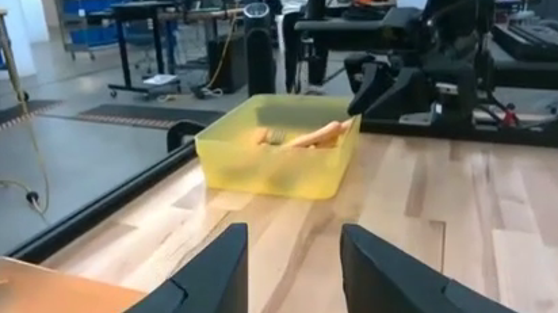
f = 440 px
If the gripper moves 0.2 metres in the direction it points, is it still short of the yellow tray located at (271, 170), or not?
yes
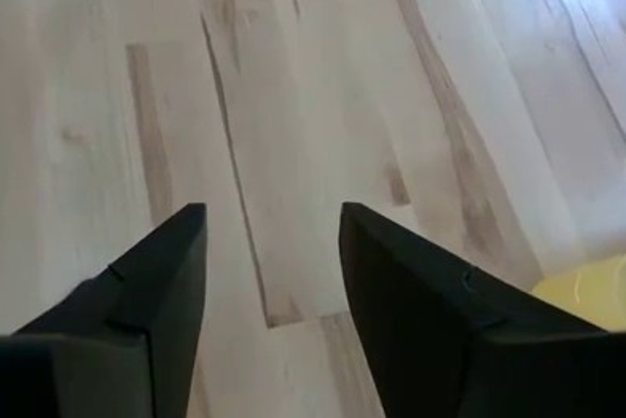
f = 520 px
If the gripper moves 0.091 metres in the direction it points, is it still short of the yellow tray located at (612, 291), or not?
yes
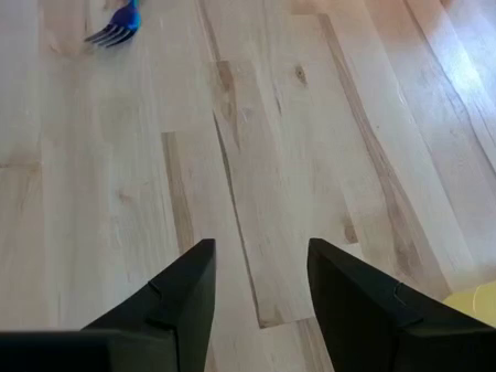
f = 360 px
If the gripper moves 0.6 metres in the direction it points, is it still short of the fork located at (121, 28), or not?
no
